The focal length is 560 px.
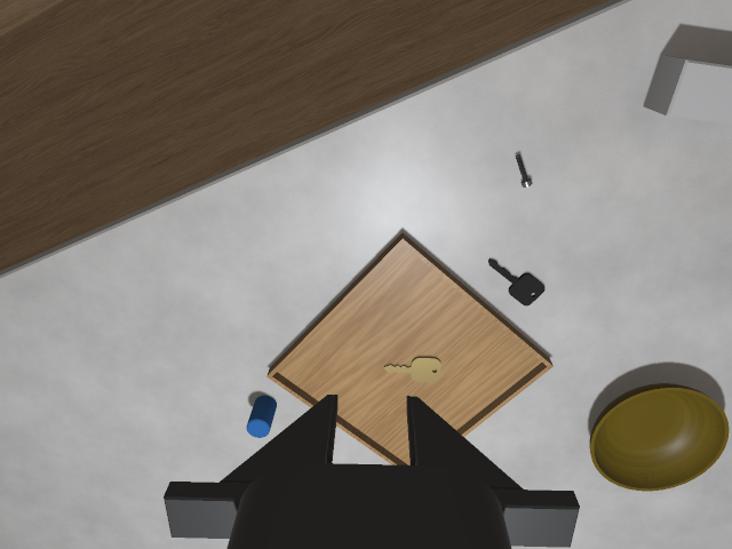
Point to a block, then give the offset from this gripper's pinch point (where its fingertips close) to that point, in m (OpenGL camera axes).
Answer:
(691, 89), offset (0.200, 0.157, -0.164)

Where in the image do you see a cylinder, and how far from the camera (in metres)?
(261, 416), 0.485 metres

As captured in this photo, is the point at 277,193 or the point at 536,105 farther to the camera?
the point at 277,193

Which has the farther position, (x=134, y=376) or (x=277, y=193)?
(x=134, y=376)

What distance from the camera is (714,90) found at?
35.0cm

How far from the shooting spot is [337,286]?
0.463 m

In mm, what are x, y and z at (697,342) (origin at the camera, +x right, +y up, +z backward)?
(278, -57, -472)

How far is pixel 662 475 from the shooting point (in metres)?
0.510

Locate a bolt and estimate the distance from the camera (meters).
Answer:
(523, 172), 0.411 meters

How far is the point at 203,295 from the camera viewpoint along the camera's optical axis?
0.471 metres

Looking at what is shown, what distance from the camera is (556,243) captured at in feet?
1.440

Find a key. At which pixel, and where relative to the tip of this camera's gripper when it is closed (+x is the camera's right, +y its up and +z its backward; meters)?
(520, 285), offset (0.122, 0.033, -0.266)

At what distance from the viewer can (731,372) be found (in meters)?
0.484

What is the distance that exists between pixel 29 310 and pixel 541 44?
1.510 feet

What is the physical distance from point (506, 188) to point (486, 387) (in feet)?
0.591

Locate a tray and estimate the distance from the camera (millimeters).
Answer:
(399, 331), 475 millimeters

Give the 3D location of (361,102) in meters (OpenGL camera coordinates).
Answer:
(-0.008, 0.358, -1.171)

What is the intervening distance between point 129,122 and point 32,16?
0.261m

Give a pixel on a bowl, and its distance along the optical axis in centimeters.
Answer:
[658,437], 51.2 centimeters

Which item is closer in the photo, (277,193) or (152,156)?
(277,193)

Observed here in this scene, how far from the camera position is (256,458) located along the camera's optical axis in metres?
0.154

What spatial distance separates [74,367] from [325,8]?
863 mm

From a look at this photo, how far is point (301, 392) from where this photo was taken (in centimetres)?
50.1
